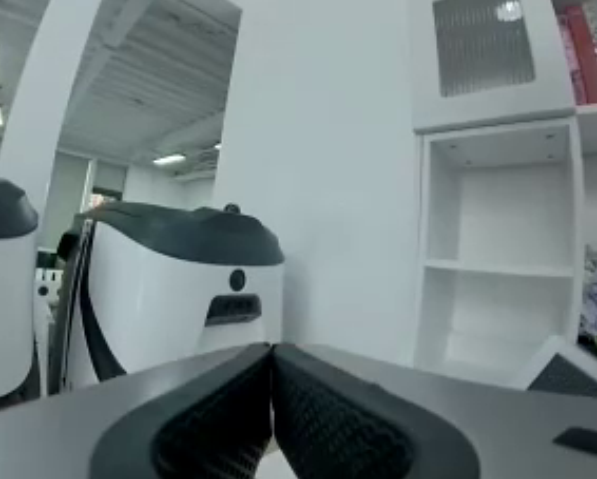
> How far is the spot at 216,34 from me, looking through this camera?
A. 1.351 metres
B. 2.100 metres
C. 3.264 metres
B
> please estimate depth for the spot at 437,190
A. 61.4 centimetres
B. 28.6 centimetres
A
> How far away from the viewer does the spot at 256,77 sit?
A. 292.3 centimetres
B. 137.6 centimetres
B
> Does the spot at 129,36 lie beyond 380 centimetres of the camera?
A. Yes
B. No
B
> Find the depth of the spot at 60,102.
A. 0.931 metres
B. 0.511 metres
A
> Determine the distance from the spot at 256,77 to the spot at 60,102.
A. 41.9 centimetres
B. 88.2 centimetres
B
